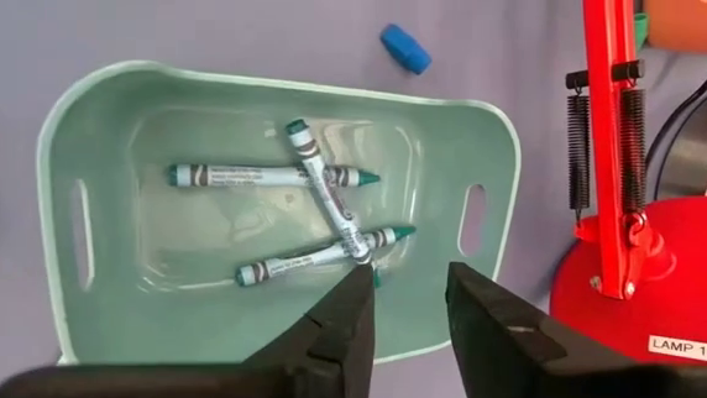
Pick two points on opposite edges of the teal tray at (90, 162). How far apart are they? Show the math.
Real size ≈ 15.5 cm
Edges: (40, 212), (512, 212)
Size in pixels = 512 - 40 = 472 px
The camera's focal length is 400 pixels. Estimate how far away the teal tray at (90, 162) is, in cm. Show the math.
Depth = focal length · real size / size in pixels = 400 · 15.5 / 472 = 13.1 cm
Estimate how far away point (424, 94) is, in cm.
20.0
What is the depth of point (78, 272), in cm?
11.5
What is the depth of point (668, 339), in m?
0.21
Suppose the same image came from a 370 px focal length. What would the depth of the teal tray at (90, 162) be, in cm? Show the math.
Depth = focal length · real size / size in pixels = 370 · 15.5 / 472 = 12.2 cm
